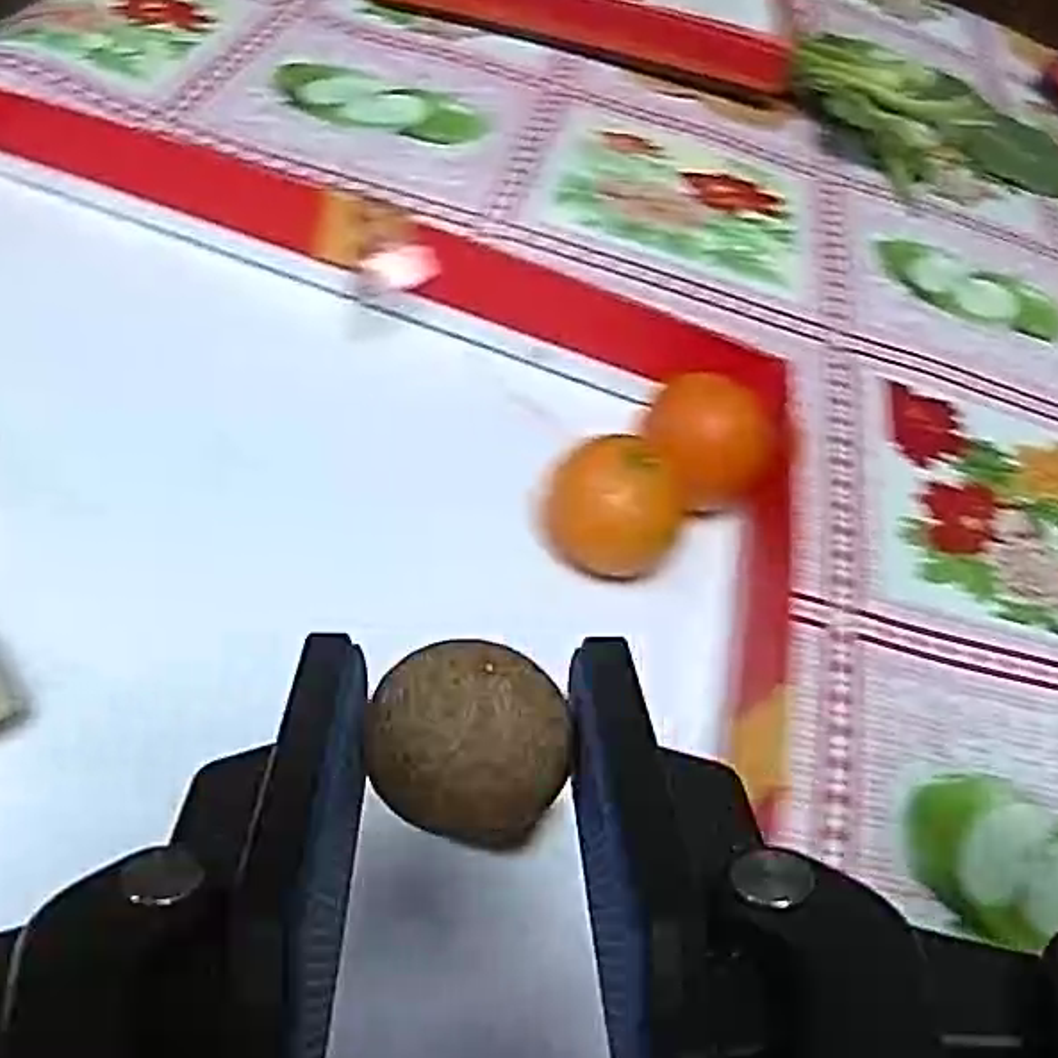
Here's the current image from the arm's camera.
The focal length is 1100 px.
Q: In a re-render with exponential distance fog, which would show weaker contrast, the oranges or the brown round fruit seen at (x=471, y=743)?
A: the oranges
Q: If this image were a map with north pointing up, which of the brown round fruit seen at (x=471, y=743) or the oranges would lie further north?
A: the oranges
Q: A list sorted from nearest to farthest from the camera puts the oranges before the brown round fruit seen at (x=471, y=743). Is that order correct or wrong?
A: wrong
